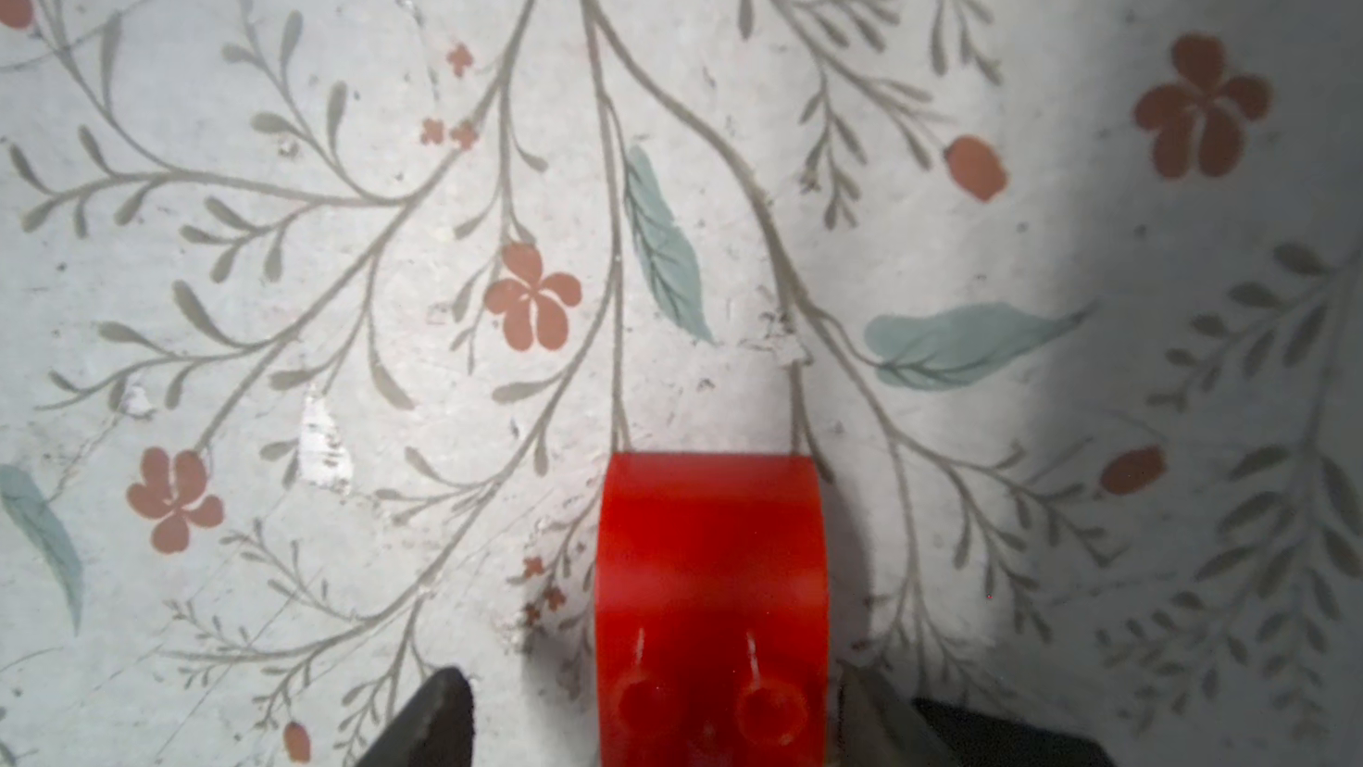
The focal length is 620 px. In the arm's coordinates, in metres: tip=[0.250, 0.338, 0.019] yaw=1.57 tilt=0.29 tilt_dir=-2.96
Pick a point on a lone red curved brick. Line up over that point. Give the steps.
Lone red curved brick: at (708, 567)
Spot straight below the gripper: (665, 707)
Gap right in the picture ≈ 0.006 m
Gap up in the picture ≈ 0.025 m
Picture right, in the arm's axes = (cos(yaw), sin(yaw)) = (cos(1.57), sin(1.57)) = (0.001, 1.000)
Picture up, in the arm's axes = (-sin(yaw), cos(yaw)) = (-1.000, 0.001)
Move = gap right × picture right + gap up × picture up = 0.006 × (0.001, 1.000) + 0.025 × (-1.000, 0.001) = (-0.025, 0.006) m
Target = tip + move = (0.250, 0.338) + (-0.025, 0.006) = (0.225, 0.344) m
Distance to move = √((-0.025)² + 0.006²) = 0.026 m
Lined up before the move (within 0.02 m)? 0.026 ≥ 0.02, so no
